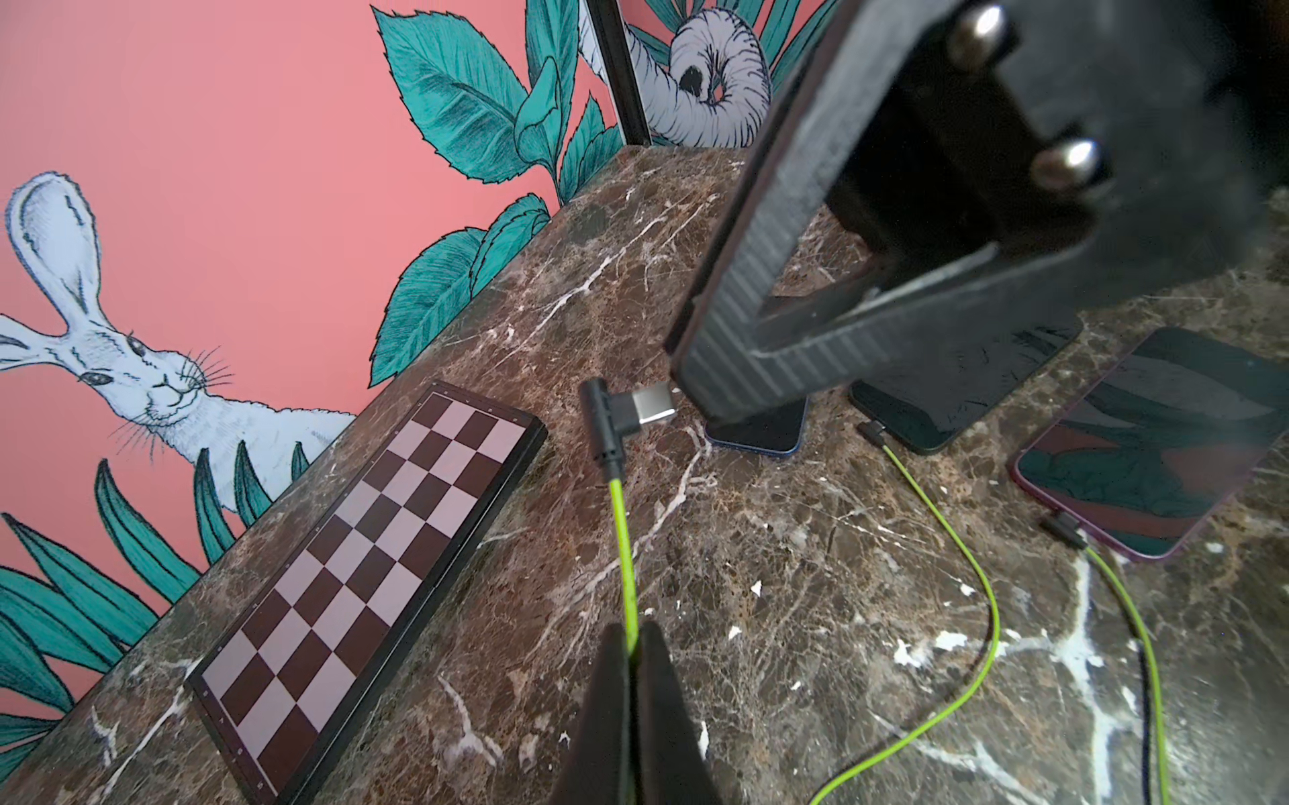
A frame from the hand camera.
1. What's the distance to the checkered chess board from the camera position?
30.2 centimeters.
